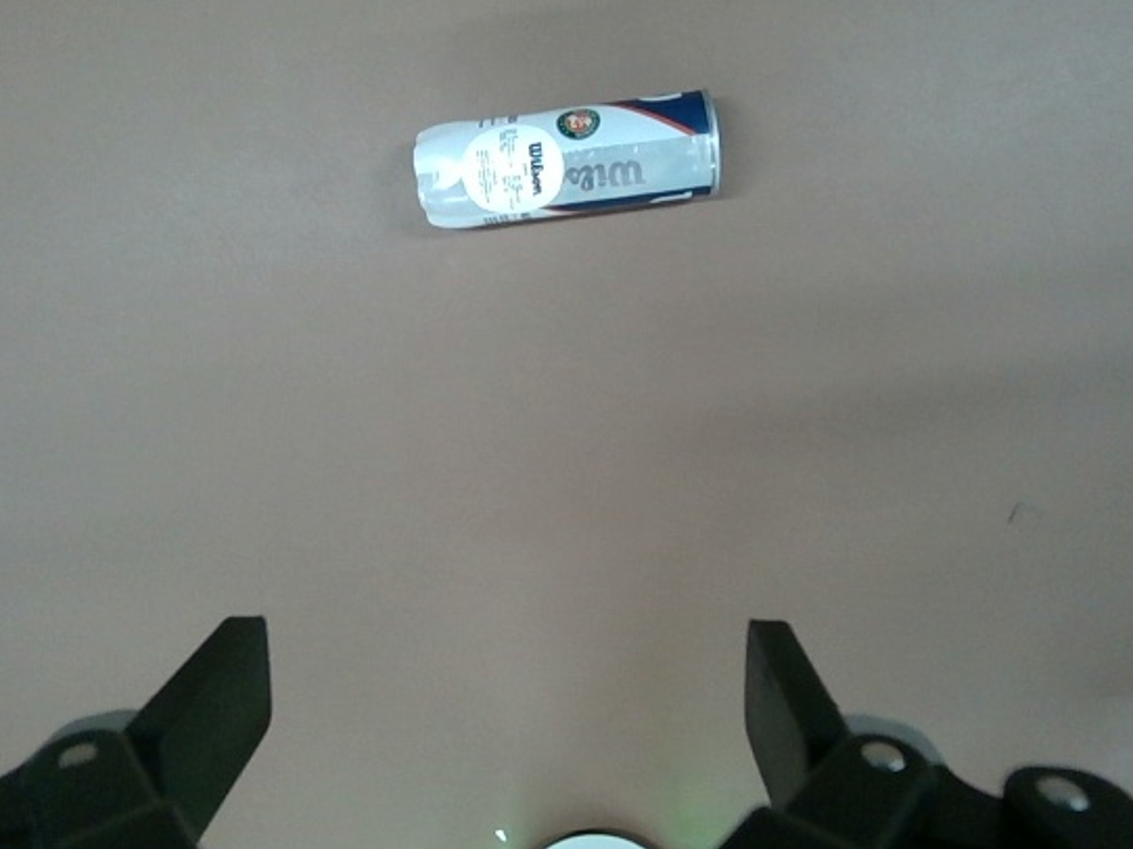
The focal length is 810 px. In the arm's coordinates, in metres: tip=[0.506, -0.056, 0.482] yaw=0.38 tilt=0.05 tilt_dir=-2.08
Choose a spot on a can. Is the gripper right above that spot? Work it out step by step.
Can: at (646, 151)
Going straight down, the gripper lands at: (570, 364)
Gap right in the image: about 0.058 m
Gap up in the image: about 0.156 m
Image right, in the arm's axes = (cos(yaw), sin(yaw)) = (cos(0.38), sin(0.38)) = (0.929, 0.371)
Image up, in the arm's axes = (-sin(yaw), cos(yaw)) = (-0.371, 0.929)
Move = gap right * image right + gap up * image up = 0.058 * (0.929, 0.371) + 0.156 * (-0.371, 0.929) = (-0.004, 0.166) m
Goal = tip + move = (0.506, -0.056) + (-0.004, 0.166) = (0.502, 0.110) m
Length of the move = sqrt((-0.004)^2 + 0.166^2) = 0.166 m
Lined up (within 0.02 m)? 0.166 >= 0.02, so no
